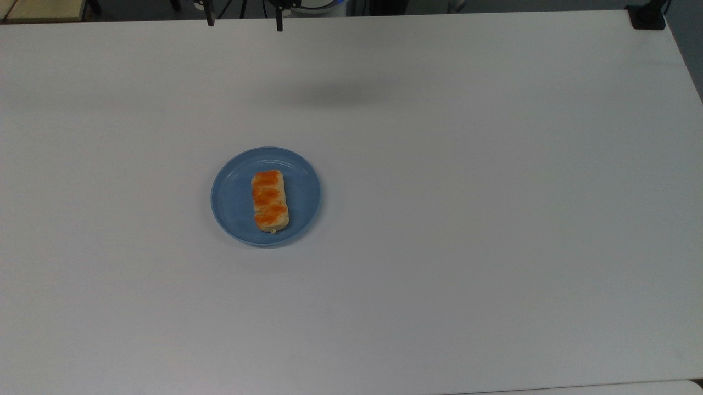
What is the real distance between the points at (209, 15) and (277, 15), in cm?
9.2
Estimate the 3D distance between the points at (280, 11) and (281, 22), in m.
0.019
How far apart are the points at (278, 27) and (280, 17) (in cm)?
1.5
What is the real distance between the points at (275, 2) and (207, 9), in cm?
9.3
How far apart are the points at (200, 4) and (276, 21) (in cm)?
9.9
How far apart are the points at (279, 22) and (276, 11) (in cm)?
1.9
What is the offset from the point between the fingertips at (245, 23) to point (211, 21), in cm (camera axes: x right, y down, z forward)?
-4.3, 0.1, -0.9
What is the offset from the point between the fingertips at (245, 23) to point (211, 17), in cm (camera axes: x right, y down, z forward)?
-4.3, -0.4, -1.0
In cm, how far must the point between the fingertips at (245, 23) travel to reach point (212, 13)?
4.5
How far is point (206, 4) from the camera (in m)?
0.631
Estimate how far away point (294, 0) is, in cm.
61.8
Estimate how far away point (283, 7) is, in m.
0.628
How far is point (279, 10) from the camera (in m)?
0.633
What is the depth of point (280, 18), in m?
0.649
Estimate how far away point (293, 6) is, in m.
0.625
